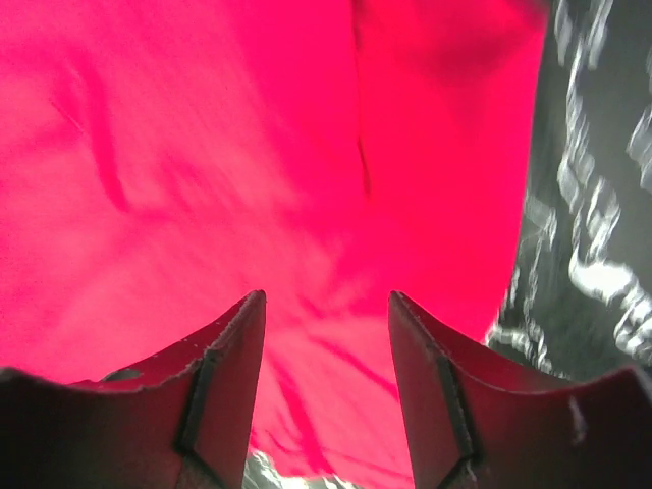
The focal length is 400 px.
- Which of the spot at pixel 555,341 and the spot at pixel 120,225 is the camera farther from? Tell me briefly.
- The spot at pixel 120,225 is farther.
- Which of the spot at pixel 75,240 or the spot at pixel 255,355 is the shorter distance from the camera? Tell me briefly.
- The spot at pixel 255,355 is closest.
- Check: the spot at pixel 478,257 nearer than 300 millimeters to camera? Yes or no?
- yes
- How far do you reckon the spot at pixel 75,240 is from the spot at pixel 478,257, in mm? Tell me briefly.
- ~270 millimeters
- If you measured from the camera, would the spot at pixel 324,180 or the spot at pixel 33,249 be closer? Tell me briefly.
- Pretty sure it's the spot at pixel 324,180.
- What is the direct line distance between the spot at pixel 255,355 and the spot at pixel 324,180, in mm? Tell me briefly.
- roughly 123 millimeters
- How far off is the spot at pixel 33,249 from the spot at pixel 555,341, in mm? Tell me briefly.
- 361 millimeters
